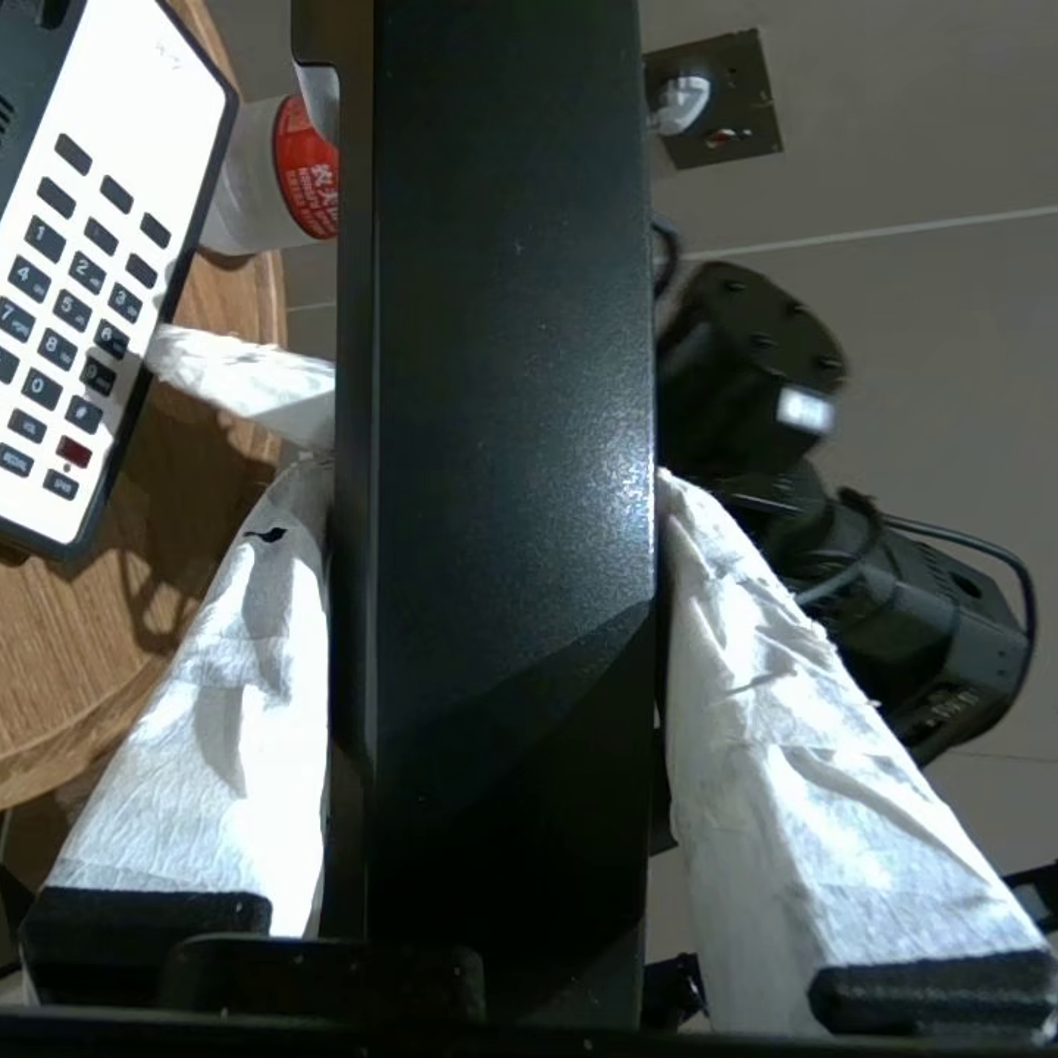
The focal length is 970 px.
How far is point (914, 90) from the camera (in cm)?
72.6
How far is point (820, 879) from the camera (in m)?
0.068
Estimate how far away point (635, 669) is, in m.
0.098
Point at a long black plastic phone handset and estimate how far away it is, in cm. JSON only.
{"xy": [492, 440], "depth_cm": 9.7}
